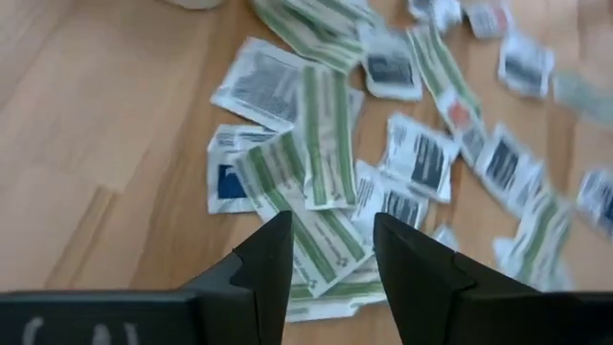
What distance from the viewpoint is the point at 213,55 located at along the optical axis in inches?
7.14

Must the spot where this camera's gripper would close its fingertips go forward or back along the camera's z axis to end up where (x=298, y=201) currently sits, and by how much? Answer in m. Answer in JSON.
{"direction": "forward", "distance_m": 0.060}

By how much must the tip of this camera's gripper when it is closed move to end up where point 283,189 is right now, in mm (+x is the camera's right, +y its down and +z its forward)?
(-24, -11, 59)

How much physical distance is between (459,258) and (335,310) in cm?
10.6

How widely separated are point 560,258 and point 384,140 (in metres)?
0.156

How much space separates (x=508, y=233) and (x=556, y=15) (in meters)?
0.239

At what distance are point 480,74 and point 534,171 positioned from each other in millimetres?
86

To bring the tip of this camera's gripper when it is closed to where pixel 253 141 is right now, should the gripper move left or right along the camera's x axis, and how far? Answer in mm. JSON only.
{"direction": "left", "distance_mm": 41}

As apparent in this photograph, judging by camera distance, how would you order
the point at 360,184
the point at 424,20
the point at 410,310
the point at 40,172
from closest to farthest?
the point at 410,310 < the point at 40,172 < the point at 360,184 < the point at 424,20

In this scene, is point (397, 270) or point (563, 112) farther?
point (563, 112)

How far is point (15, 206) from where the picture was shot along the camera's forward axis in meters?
0.135

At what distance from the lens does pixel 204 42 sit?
0.596 feet

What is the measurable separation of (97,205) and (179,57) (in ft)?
0.298

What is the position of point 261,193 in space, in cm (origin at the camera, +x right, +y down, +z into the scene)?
(-2.5, 1.0, 16.5)

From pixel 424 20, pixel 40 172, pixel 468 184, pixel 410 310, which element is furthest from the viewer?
pixel 424 20

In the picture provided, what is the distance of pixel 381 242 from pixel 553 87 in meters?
0.276

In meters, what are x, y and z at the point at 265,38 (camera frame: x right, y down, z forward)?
(-0.027, -0.085, 0.193)

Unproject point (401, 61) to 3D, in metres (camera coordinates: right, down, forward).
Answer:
(0.067, -0.081, 0.221)

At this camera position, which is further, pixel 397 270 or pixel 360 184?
pixel 360 184

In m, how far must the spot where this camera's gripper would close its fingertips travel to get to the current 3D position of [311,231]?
0.059

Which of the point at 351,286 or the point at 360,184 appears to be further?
the point at 360,184

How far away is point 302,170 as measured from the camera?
0.572 ft

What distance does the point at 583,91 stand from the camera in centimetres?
28.1

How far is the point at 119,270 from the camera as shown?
14.0cm

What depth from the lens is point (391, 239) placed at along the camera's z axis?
86mm

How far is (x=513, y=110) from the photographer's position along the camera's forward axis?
9.69 inches

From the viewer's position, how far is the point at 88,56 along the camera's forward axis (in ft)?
0.527
